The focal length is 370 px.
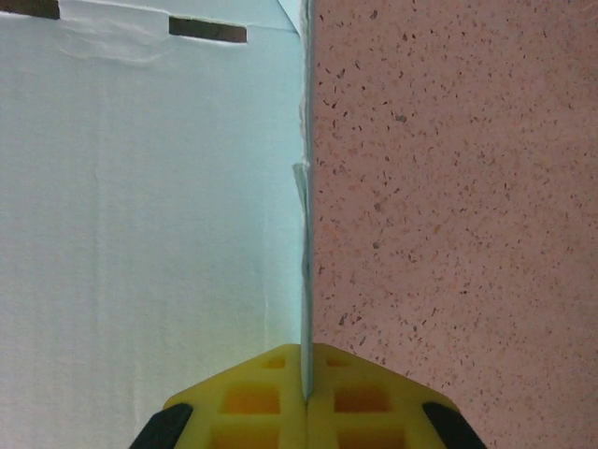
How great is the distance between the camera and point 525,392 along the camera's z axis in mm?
246

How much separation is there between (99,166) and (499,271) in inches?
8.67

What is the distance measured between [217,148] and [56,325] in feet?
0.22

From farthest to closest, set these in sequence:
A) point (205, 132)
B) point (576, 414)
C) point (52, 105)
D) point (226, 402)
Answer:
point (576, 414) → point (205, 132) → point (52, 105) → point (226, 402)

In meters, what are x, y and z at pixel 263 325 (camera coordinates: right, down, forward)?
(-0.012, 0.032, 0.122)

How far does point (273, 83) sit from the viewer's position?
0.405ft

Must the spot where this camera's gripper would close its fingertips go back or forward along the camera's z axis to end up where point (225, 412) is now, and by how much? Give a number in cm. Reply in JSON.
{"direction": "back", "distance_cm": 2.7}

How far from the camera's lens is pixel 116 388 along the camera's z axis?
0.333 ft

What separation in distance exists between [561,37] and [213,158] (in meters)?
0.28

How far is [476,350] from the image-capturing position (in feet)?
0.70

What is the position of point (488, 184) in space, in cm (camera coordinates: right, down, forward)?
(11.0, -2.5, 21.3)

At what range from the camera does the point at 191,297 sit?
0.366ft

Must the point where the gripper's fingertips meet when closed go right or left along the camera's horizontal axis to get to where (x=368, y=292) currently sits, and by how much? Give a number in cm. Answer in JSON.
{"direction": "right", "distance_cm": 2.9}

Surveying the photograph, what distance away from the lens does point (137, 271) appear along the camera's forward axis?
104 millimetres

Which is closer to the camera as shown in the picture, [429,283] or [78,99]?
[78,99]

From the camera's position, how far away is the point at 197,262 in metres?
0.11

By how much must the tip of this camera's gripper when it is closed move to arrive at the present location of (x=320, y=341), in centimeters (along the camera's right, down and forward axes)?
(0.7, 1.2, 5.8)

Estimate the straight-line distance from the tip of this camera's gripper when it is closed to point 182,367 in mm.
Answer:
41

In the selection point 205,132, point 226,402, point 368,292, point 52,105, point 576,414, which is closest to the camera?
point 226,402

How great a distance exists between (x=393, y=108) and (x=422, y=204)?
0.161 feet

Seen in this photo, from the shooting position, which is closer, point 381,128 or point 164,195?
point 164,195

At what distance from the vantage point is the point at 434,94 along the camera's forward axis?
0.18m

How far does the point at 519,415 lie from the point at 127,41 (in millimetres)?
299

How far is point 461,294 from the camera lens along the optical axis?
0.665 feet

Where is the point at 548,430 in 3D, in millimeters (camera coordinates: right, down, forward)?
(181, 148, 265)

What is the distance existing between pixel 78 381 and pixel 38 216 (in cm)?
4.5

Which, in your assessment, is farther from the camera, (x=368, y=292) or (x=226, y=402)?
(x=368, y=292)
